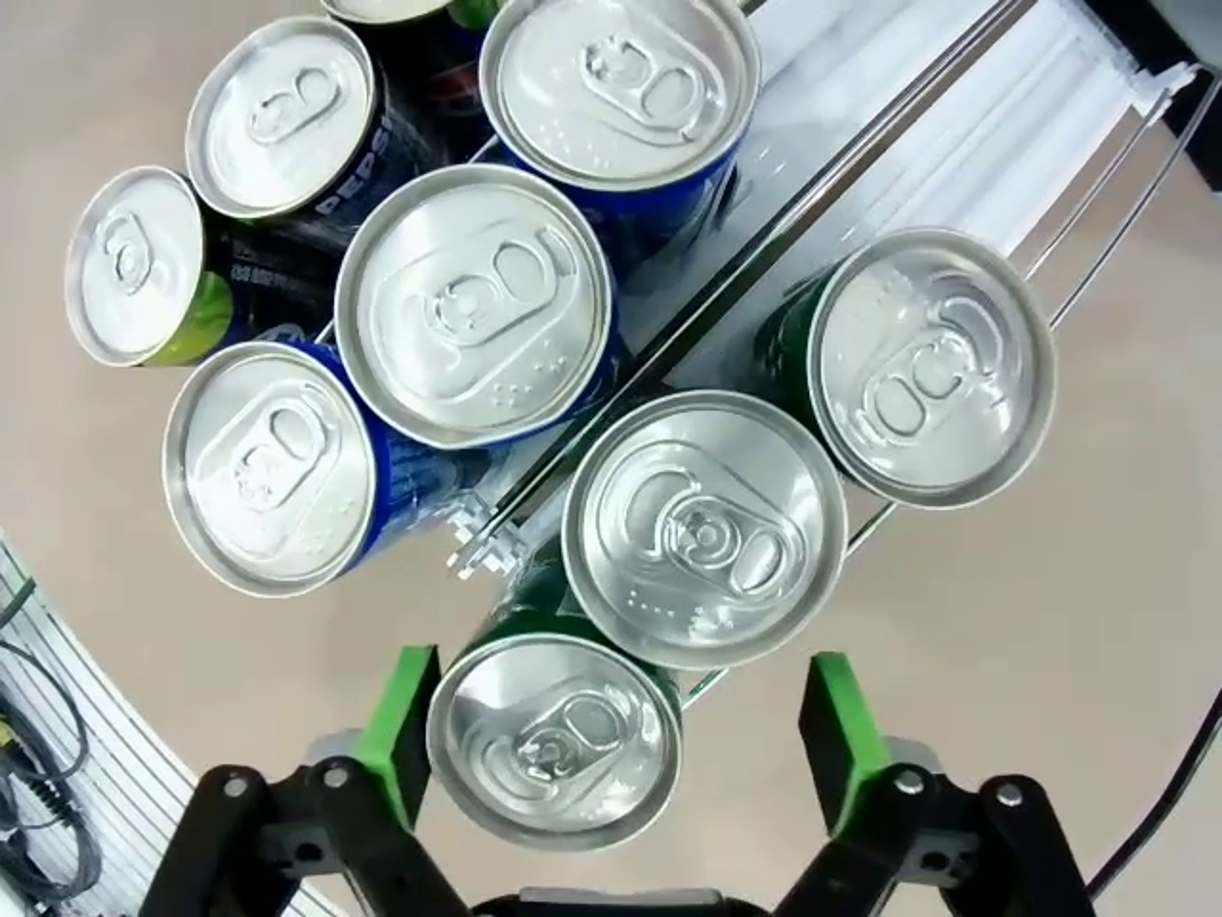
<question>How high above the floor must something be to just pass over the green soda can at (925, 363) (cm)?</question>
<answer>13.9 cm</answer>
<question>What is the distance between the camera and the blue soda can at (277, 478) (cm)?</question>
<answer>12.6 cm</answer>
